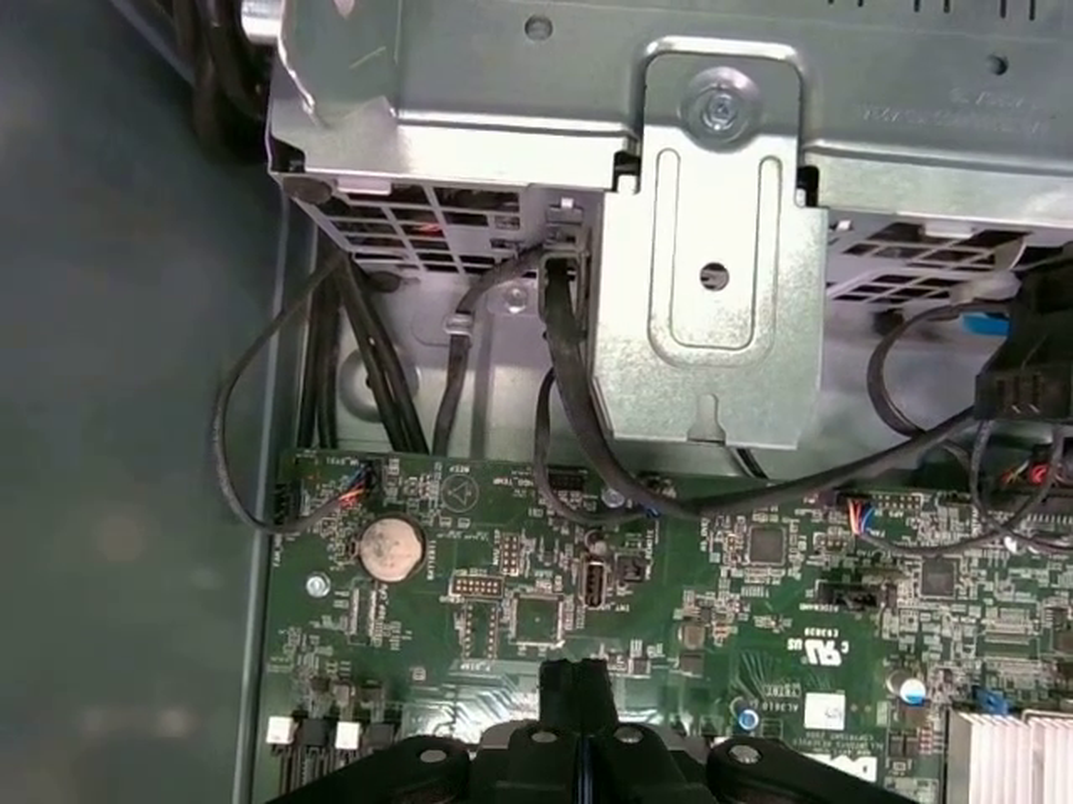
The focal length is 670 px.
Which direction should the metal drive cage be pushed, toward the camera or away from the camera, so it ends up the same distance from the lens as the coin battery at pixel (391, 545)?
away from the camera

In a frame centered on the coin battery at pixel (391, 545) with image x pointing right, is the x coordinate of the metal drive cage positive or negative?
positive

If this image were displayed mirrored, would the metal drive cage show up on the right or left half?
left

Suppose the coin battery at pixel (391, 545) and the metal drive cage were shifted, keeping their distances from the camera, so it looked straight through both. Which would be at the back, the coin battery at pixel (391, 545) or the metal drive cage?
the coin battery

